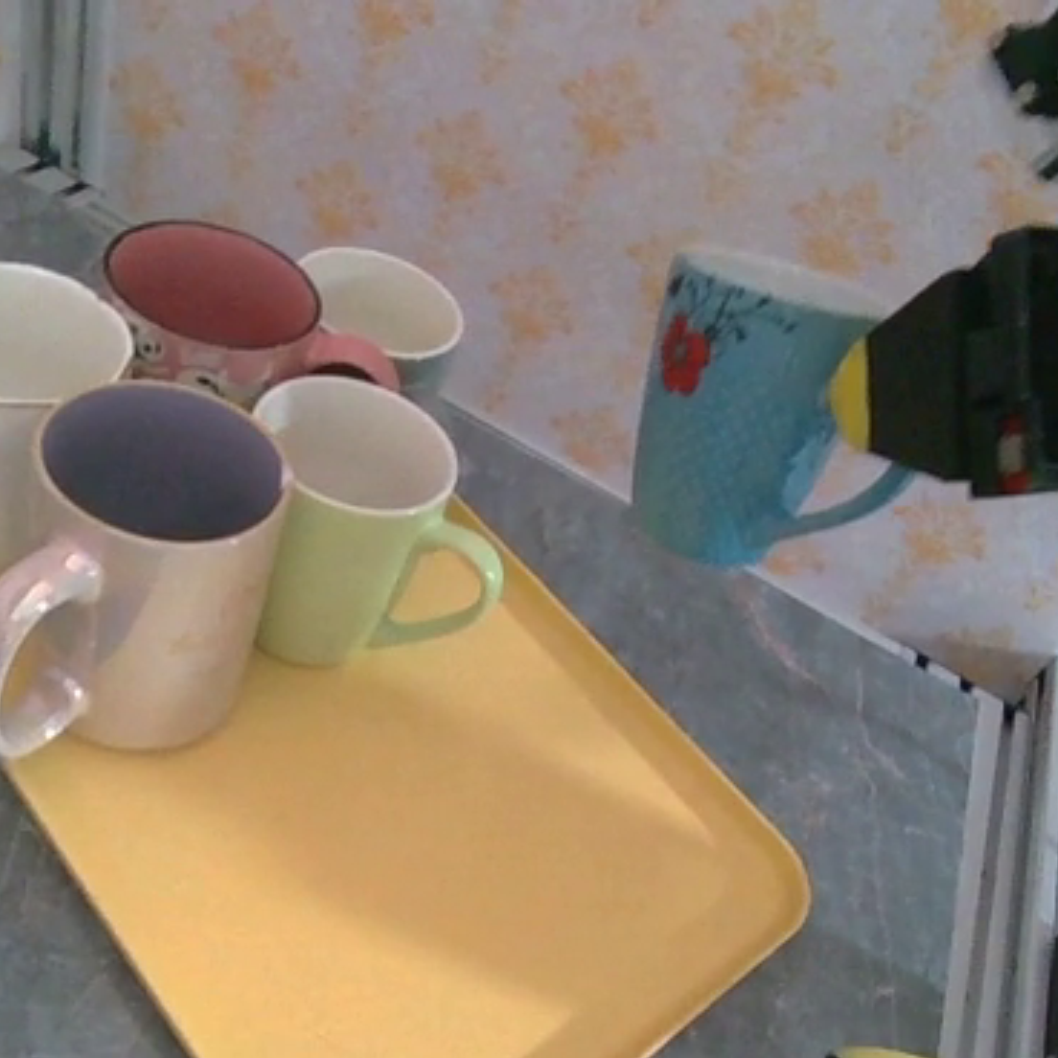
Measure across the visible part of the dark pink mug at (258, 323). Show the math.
Actual size ≈ 11.8 cm
Edge pixels: (104, 276), (392, 364)
Size in pixels = √((392 - 104)² + (364 - 276)²) = 301 px
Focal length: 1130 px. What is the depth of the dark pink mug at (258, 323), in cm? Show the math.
Depth = focal length · actual size / size in pixels = 1130 · 11.8 / 301 = 44.3 cm
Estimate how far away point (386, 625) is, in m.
0.494
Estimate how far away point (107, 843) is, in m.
0.414
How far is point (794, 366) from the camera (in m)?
0.379
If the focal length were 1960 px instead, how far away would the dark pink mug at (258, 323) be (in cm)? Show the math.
Depth = focal length · actual size / size in pixels = 1960 · 11.8 / 301 = 76.8 cm
